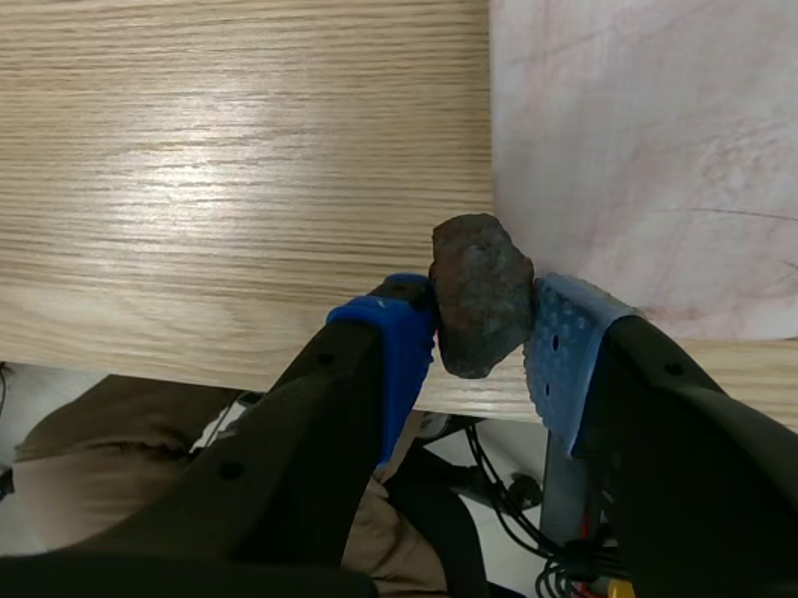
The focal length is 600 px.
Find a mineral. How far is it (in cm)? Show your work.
Position in the image: (480, 293)
Endpoints: (472, 214), (495, 365)
Size in the image = √((495 − 472)² + (365 − 214)²) = 153 px
Real size ≈ 3.4 cm
Depth = focal length × real size ÷ size in the image = 600 × 3.4 ÷ 153 = 13.3 cm
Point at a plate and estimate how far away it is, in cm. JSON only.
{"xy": [681, 100], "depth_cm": 9.4}
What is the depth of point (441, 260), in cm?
12.9
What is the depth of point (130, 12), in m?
0.12
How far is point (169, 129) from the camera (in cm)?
12.9
